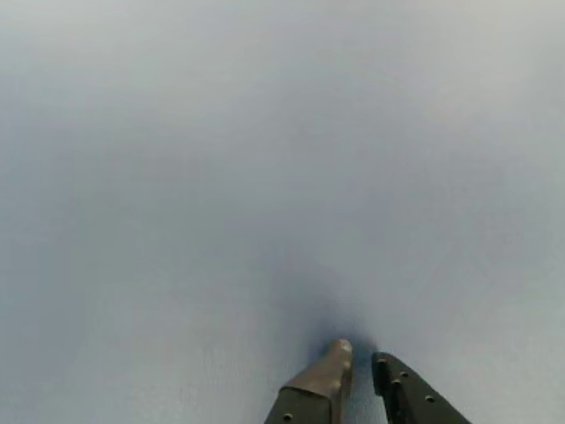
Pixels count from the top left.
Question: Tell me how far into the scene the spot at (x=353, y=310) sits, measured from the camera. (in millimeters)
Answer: 117 mm.

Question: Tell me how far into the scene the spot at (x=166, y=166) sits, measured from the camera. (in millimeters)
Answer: 126 mm.

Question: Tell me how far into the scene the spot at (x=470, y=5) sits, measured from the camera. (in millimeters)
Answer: 122 mm.

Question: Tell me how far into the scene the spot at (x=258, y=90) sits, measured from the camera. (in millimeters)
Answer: 126 mm.

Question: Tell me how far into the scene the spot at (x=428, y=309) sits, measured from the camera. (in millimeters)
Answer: 115 mm.

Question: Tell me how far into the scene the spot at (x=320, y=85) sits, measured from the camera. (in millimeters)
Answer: 124 mm.

